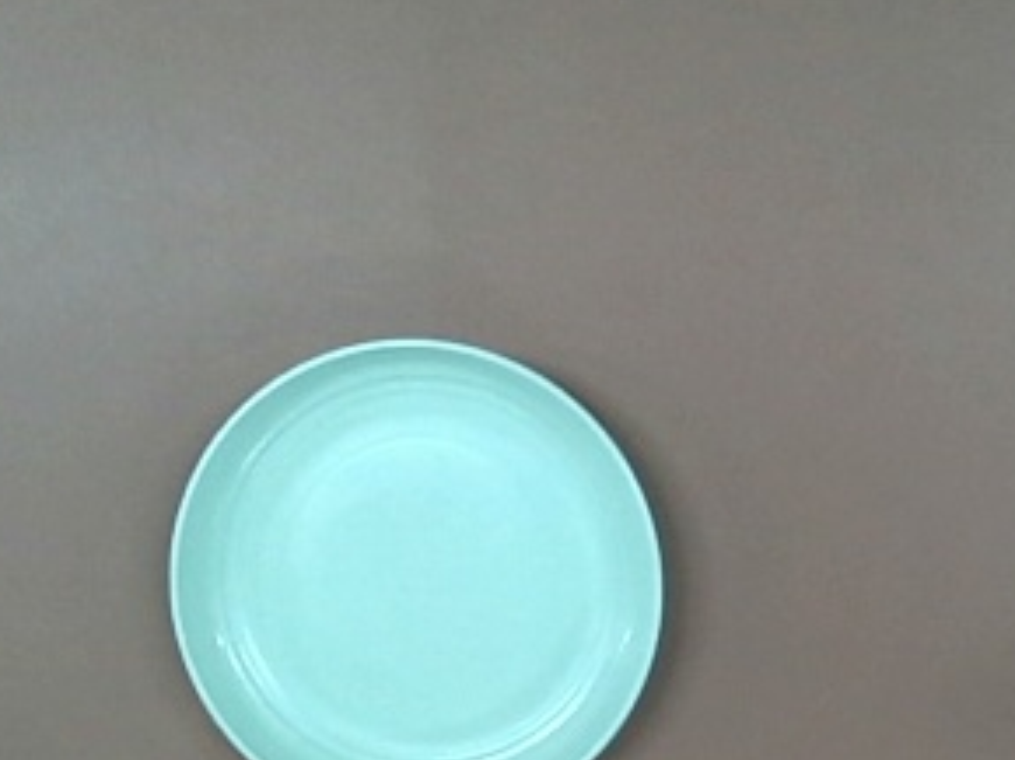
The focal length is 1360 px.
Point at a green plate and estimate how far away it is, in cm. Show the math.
Pixel: (414, 562)
Edges: (173, 584), (659, 584)
Apparent size = 659 − 173 = 486 px
Real size ≈ 19.8 cm
Depth = focal length × real size / apparent size = 1360 × 19.8 / 486 = 55.4 cm
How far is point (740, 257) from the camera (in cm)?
54.8
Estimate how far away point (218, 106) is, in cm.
54.7
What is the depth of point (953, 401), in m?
0.55
